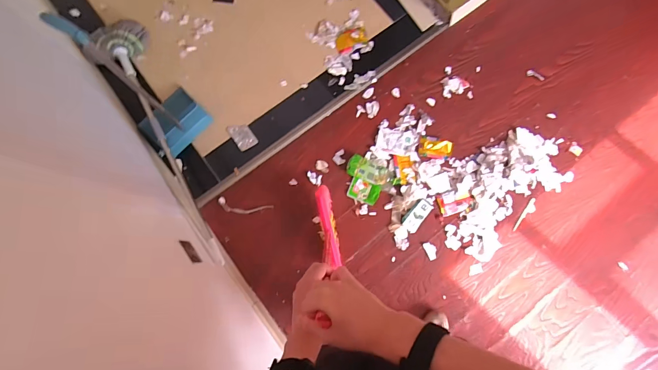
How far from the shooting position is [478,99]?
4.988 ft

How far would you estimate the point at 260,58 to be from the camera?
60.47 inches

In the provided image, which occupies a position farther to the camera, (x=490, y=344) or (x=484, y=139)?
(x=484, y=139)

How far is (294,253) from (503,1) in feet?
4.876

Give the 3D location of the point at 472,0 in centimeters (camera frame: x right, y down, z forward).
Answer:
(64.4, -82.9, 154.8)

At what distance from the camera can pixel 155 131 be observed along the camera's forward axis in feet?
4.421

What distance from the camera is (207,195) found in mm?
1371

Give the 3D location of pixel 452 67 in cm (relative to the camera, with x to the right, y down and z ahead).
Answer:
(54.5, -52.2, 152.9)

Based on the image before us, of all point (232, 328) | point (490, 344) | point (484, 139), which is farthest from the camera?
point (484, 139)

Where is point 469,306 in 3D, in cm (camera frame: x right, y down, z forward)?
(54.4, 46.9, 133.3)

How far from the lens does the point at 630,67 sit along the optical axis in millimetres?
1664

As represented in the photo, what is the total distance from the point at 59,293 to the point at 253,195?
0.735 metres

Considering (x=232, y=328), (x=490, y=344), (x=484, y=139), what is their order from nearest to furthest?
(x=232, y=328)
(x=490, y=344)
(x=484, y=139)

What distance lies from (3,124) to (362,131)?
3.651ft

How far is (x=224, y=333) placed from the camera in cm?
102.0

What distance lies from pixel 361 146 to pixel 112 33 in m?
1.114

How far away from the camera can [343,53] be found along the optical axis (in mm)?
1523

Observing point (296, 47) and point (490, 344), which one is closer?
point (490, 344)

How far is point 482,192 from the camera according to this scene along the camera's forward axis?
139.8cm

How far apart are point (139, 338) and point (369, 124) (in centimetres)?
109.5

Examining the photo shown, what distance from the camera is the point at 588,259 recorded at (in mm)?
1362

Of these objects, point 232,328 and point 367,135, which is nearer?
point 232,328

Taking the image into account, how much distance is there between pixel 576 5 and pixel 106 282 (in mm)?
2222
